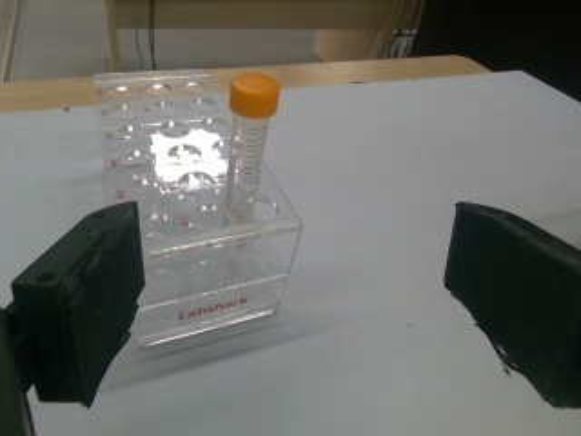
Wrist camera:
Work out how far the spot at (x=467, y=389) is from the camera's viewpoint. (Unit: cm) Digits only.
21.6
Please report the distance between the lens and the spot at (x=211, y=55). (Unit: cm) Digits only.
209.0
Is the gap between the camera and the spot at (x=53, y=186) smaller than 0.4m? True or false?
true
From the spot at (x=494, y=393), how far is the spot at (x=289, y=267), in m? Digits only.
0.129
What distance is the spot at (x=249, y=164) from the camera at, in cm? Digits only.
18.3
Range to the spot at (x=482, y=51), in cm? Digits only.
133.1
